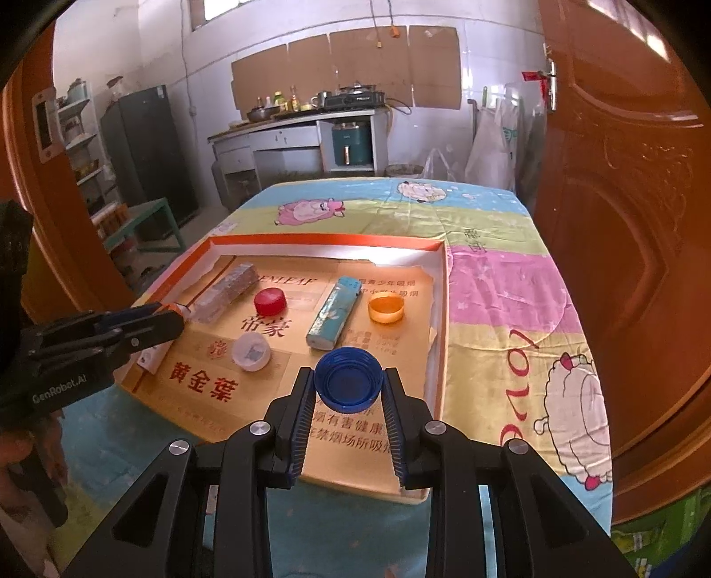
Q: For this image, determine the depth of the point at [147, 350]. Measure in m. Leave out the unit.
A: 0.212
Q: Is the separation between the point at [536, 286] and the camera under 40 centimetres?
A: yes
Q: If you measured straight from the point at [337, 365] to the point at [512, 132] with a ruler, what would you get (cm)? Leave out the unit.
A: 138.7
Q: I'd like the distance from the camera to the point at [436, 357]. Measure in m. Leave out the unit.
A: 0.185
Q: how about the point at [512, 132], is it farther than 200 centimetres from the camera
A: no
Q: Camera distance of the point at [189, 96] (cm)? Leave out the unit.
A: 172.0
